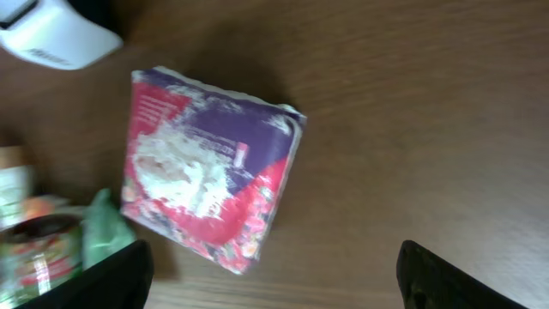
Estimate how far from the lens point (241, 187) is. Use a full sentence. Answer: Point (241, 187) sits 187 millimetres from the camera.
What's the distance from my viewpoint to point (255, 87)? Use a full sentence. Answer: From where the picture was taken, point (255, 87) is about 235 millimetres away.
What's the straight distance from point (241, 187) over to point (248, 223)? Use a full sentence. Answer: The 3D distance between point (241, 187) and point (248, 223) comes to 26 millimetres.
